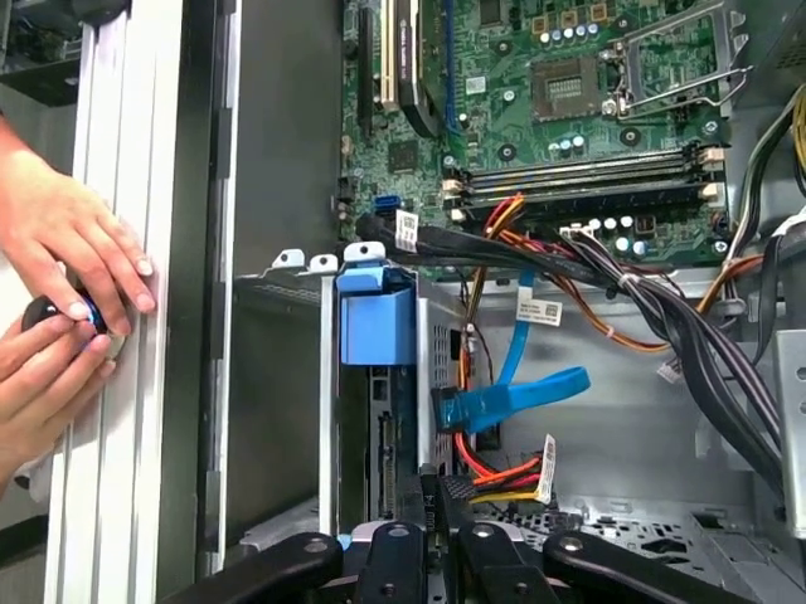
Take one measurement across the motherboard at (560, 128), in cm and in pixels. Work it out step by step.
Real size ≈ 25.0 cm
Edge pixels: (343, 121), (728, 134)
Apparent size = √((728 - 343)² + (134 - 121)²) = 385 px
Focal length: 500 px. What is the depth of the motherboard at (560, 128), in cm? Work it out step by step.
Distance from the camera = focal length · real size / apparent size = 500 · 25.0 / 385 = 32.5 cm
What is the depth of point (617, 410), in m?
0.31
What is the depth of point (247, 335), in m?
0.24
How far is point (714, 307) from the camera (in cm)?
26.3
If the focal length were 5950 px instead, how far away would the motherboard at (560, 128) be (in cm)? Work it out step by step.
Distance from the camera = focal length · real size / apparent size = 5950 · 25.0 / 385 = 386.4 cm
